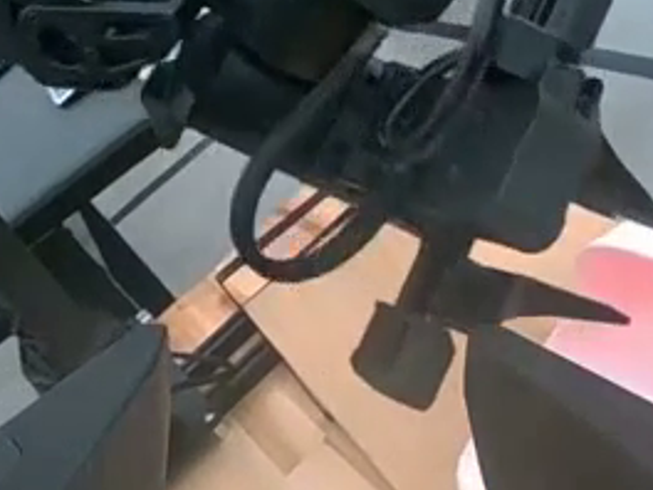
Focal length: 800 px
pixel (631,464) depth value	73 mm
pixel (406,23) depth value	240 mm
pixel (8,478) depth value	62 mm
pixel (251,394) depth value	729 mm
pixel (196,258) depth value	2497 mm
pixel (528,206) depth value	258 mm
